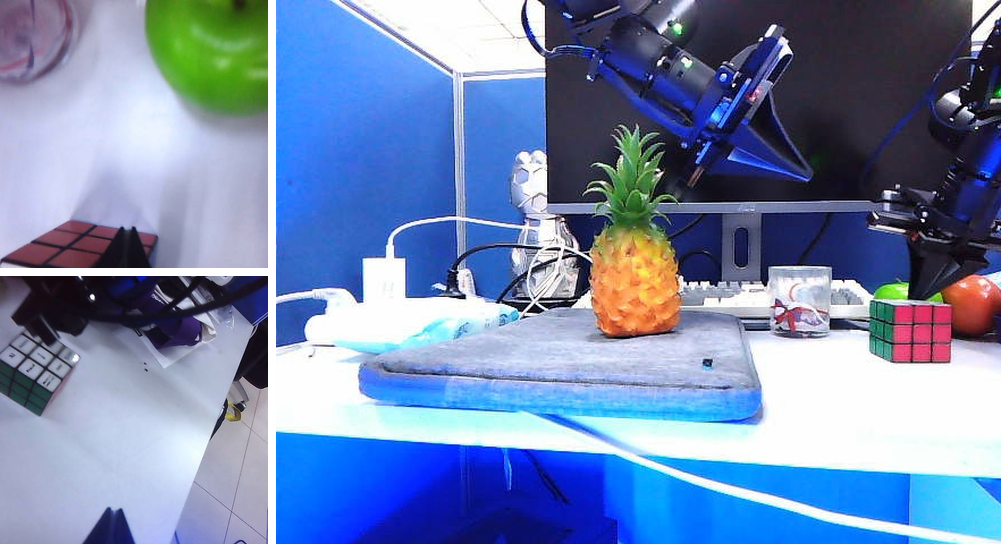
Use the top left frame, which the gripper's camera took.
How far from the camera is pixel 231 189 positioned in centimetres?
14.3

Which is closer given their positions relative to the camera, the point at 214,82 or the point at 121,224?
the point at 214,82

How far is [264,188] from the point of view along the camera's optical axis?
0.454 feet

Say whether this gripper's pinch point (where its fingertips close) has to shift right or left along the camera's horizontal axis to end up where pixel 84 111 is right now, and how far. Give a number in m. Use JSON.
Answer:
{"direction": "left", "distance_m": 0.030}

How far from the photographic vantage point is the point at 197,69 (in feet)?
0.30

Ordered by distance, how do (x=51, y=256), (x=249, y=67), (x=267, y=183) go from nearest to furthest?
(x=249, y=67) < (x=51, y=256) < (x=267, y=183)

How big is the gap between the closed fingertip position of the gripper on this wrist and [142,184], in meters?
0.06

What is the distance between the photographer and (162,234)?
5.92 inches

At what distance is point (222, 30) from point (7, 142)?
0.15m

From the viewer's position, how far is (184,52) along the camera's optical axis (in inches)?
3.63

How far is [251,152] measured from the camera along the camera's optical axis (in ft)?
0.46

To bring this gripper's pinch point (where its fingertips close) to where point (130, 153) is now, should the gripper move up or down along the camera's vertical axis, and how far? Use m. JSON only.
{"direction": "up", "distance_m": 0.025}

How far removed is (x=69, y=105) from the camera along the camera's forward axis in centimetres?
17.1

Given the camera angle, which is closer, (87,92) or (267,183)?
(267,183)

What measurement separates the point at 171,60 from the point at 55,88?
10.2 centimetres

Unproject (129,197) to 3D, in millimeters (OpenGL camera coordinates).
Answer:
(-3, -39, -157)

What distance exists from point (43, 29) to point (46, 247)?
0.11 meters

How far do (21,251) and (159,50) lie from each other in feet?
0.35

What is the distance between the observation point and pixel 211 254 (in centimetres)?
14.3

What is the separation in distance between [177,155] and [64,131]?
0.08m

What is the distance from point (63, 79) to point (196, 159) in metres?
0.10

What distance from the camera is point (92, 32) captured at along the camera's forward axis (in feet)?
0.56

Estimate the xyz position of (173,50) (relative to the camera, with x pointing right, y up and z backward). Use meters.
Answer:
(0.015, 0.031, -0.095)

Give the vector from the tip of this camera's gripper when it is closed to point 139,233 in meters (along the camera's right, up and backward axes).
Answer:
(0.006, -0.022, -0.055)

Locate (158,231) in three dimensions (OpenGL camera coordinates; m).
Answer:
(0.014, -0.058, -0.151)

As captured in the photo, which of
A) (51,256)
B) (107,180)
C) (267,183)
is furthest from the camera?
(107,180)

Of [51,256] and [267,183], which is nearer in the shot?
[51,256]
